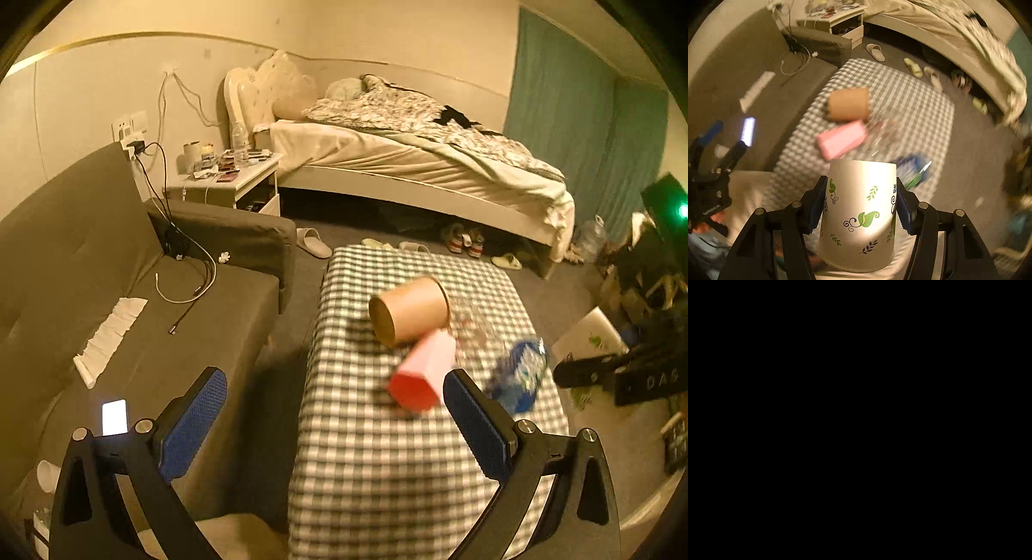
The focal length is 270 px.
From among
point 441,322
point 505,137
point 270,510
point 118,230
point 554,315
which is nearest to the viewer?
point 441,322

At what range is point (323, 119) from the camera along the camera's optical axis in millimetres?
1219

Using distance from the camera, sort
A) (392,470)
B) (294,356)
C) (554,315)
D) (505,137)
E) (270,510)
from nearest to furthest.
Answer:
1. (392,470)
2. (270,510)
3. (294,356)
4. (554,315)
5. (505,137)

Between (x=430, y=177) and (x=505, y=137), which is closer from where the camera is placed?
(x=430, y=177)

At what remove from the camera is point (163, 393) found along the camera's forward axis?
0.465 meters

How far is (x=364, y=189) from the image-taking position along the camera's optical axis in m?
1.306

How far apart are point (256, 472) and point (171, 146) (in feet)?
4.131

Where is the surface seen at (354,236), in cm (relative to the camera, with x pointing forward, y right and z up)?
(149.5, 11.6, 33.4)

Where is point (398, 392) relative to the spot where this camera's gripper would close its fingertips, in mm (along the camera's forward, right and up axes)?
(157, 75, -78)

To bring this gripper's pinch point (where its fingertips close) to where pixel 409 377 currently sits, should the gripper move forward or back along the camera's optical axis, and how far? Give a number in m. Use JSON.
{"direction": "forward", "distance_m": 0.137}

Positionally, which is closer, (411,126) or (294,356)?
(294,356)

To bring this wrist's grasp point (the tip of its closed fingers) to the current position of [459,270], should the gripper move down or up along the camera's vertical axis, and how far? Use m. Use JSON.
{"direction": "up", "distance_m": 0.086}

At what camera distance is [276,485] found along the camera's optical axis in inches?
23.39

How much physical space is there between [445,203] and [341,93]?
1.028 metres

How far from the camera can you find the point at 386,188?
1278 mm

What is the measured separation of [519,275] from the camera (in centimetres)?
137.6

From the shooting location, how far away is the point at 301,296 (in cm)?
112.6

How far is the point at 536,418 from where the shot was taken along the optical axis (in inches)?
10.66

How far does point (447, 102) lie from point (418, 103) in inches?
37.94

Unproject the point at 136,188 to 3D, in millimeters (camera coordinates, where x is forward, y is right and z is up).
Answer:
(624, -638, 343)

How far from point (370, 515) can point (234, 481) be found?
0.576m

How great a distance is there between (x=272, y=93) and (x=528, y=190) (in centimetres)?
162.7

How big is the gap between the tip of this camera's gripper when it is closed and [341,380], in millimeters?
200

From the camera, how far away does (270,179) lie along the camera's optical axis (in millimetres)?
1243

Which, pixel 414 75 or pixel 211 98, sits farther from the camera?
pixel 414 75

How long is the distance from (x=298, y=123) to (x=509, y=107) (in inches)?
91.11

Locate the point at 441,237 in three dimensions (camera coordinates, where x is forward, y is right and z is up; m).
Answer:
(1.569, 0.694, 0.367)
